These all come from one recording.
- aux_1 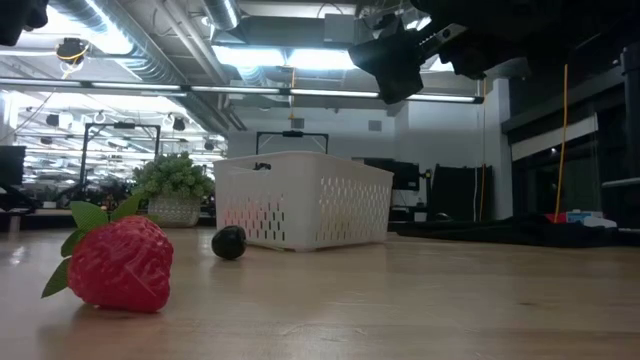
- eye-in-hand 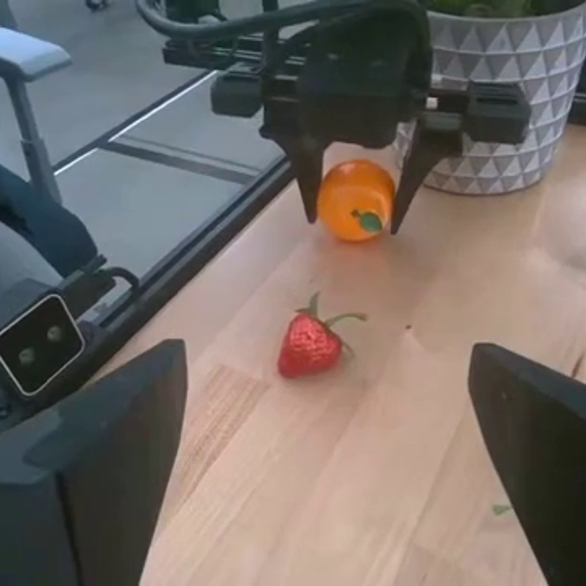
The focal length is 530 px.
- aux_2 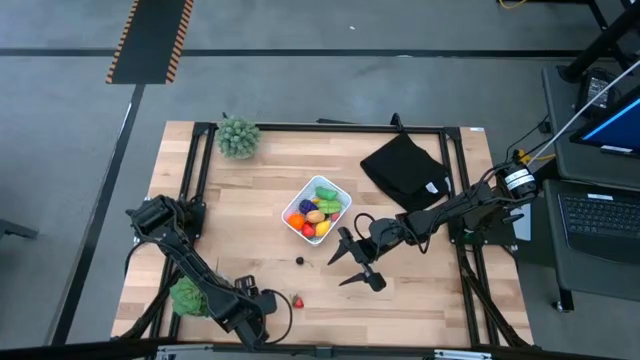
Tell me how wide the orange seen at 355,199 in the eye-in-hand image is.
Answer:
The orange seen at 355,199 in the eye-in-hand image: about 4.9 cm.
